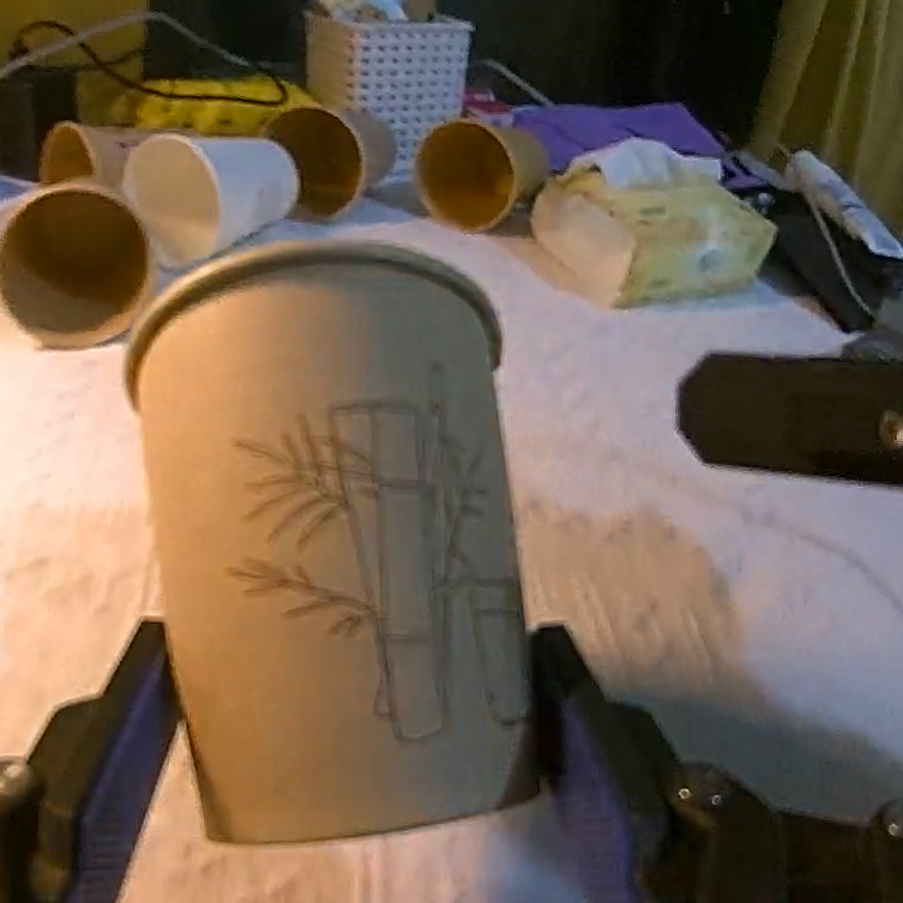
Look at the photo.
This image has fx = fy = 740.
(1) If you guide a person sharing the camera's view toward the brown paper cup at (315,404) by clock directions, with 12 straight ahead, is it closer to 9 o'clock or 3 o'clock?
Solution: 9 o'clock
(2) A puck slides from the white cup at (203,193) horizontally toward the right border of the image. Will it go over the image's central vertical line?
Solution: yes
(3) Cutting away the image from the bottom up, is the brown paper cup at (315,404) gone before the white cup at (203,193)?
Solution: yes
